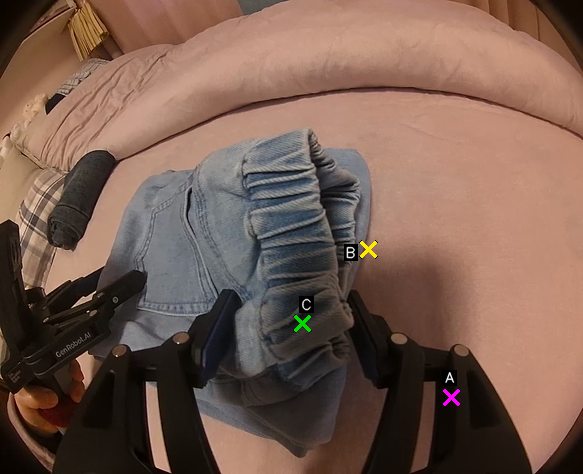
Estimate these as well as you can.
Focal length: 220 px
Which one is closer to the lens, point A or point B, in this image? Point A.
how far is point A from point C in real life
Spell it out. Sixty millimetres.
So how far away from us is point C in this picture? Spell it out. Seventy-eight millimetres.
